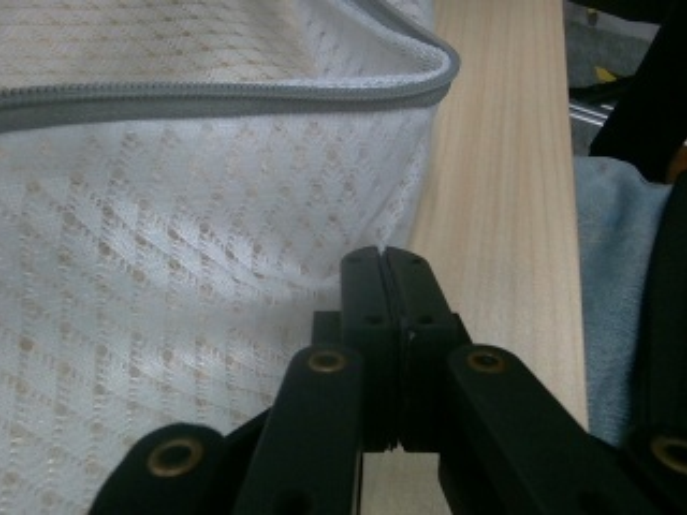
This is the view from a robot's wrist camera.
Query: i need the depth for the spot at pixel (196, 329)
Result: Approximately 3.9 in
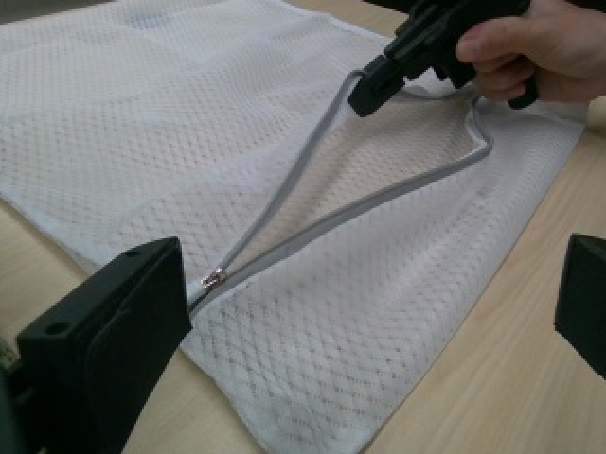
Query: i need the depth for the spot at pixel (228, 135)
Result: Approximately 12.0 in
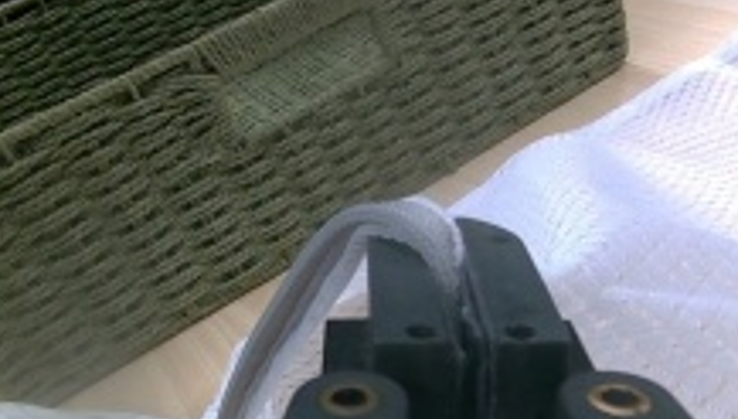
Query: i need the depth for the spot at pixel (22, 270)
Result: Approximately 12.3 in
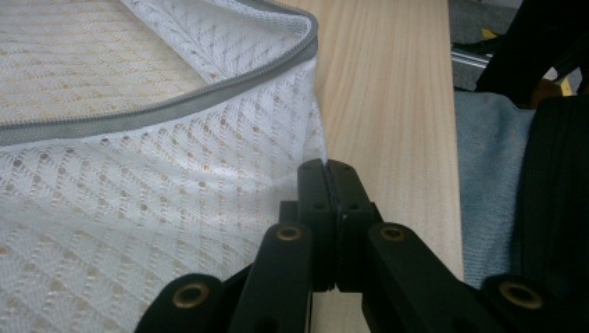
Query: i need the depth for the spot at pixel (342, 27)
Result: Approximately 6.2 in
